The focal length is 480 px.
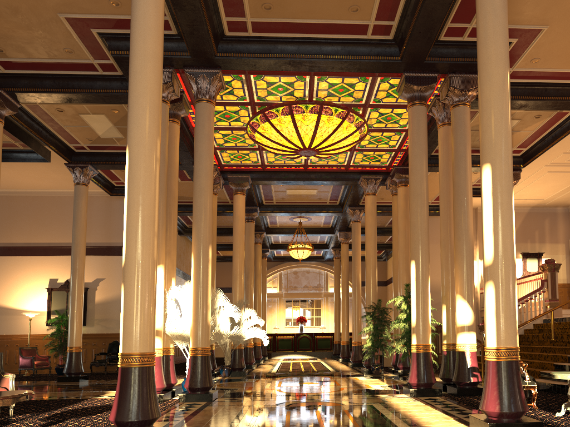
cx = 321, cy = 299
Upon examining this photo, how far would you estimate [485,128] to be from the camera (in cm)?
547

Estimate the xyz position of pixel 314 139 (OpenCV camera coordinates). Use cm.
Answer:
(-25, -373, 1125)

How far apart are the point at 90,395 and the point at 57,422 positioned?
343 cm

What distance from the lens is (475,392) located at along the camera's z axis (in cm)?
848

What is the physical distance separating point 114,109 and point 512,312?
9.76 m

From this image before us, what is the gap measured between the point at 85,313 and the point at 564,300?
18.2m

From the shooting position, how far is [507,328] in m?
5.21

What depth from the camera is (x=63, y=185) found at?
641 inches

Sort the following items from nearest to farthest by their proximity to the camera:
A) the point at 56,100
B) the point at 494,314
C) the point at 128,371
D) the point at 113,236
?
the point at 128,371
the point at 494,314
the point at 56,100
the point at 113,236

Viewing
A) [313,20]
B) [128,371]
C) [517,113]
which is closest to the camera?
[128,371]

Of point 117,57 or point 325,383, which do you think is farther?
point 325,383

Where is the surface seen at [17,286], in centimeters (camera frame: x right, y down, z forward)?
(-1038, -46, 1643)

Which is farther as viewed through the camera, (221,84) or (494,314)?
(221,84)

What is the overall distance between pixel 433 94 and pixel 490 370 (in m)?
7.17

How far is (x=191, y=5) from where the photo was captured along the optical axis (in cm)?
703

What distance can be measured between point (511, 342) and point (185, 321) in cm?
610

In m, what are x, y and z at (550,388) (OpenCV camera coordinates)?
(4.16, 1.62, 8.82)

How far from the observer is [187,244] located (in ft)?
79.4

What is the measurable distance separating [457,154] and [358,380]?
5.84m

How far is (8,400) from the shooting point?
187 inches

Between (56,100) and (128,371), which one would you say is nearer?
(128,371)

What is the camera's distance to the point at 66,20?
7.77 meters

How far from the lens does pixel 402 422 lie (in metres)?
5.91
